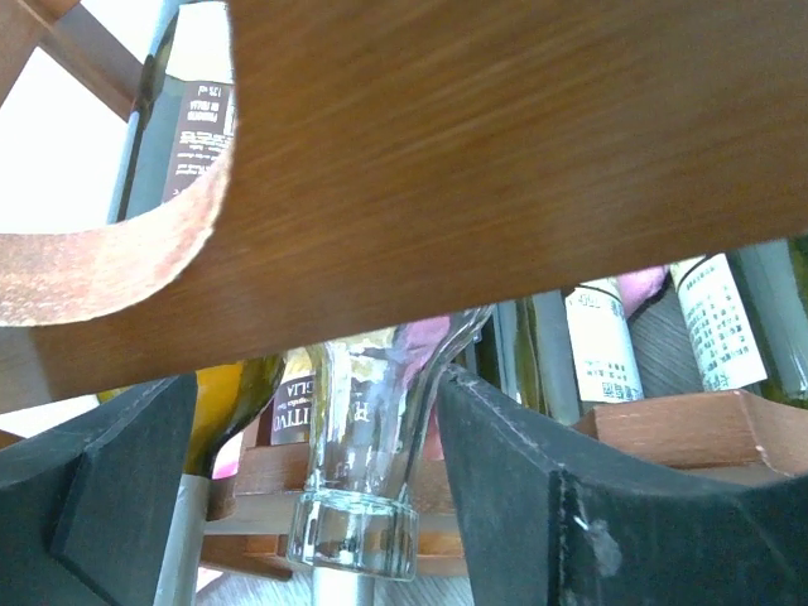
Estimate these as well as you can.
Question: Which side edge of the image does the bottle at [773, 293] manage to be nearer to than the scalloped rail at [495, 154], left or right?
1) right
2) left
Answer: 1

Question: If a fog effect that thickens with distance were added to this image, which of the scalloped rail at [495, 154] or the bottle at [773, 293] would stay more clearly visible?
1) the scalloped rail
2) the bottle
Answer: 1

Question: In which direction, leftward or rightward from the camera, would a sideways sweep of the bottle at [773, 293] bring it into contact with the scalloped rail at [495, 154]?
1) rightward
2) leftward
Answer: 2

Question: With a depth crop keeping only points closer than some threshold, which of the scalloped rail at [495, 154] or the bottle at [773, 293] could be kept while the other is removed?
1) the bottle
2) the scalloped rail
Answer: 2

